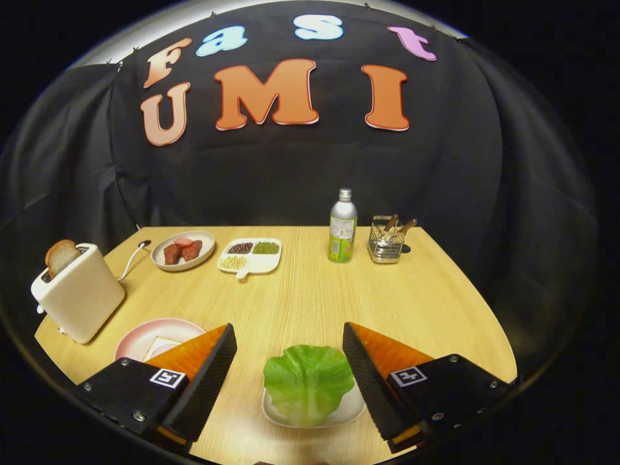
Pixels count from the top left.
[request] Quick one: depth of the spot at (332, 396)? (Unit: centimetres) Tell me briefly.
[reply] The depth of the spot at (332, 396) is 18.3cm.
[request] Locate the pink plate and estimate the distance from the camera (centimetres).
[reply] (146, 335), 24.3cm
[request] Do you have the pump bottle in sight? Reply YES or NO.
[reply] NO.
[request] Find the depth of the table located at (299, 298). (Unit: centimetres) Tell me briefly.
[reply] From the lens, the table located at (299, 298) is about 39.7cm away.
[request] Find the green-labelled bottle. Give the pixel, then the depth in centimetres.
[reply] (343, 227), 46.0cm
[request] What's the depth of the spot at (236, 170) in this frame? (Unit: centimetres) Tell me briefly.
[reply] From where the picture was taken, the spot at (236, 170) is about 73.6cm away.
